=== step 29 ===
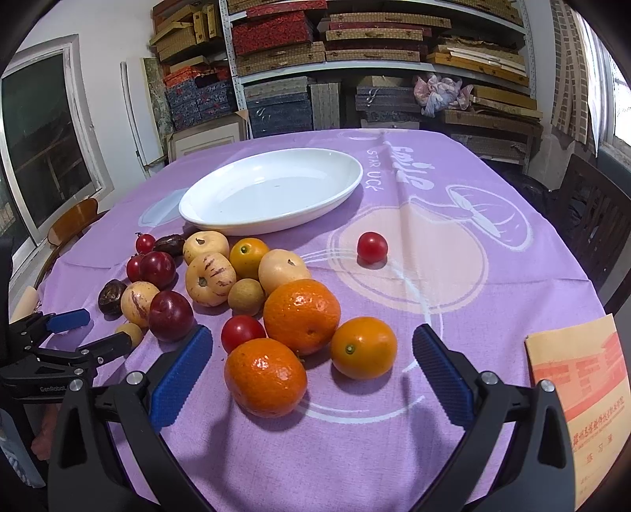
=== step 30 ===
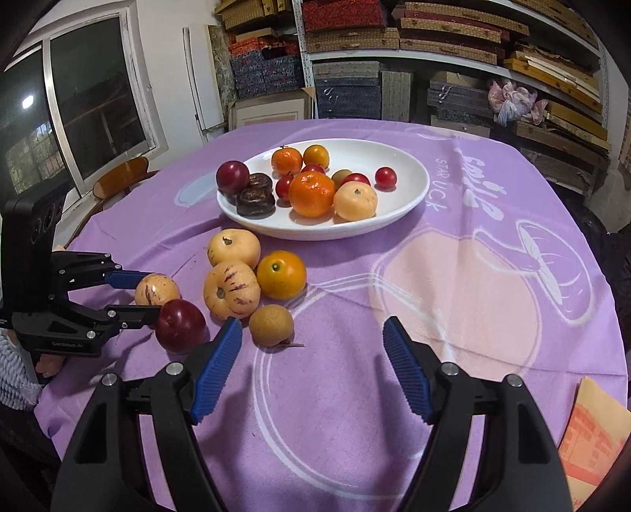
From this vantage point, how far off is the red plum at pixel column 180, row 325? roughly 141 mm
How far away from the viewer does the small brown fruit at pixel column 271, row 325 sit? roughly 148 mm
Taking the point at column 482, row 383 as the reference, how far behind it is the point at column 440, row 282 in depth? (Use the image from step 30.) roughly 112 mm
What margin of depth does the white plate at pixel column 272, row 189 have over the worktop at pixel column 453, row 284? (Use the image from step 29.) roughly 165 mm
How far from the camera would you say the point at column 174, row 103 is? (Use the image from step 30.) roughly 1093 mm
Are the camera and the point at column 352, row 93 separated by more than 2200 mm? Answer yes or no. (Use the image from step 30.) no
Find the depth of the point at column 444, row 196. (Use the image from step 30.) roughly 271 mm
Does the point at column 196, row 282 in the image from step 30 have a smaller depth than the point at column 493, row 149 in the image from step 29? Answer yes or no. yes
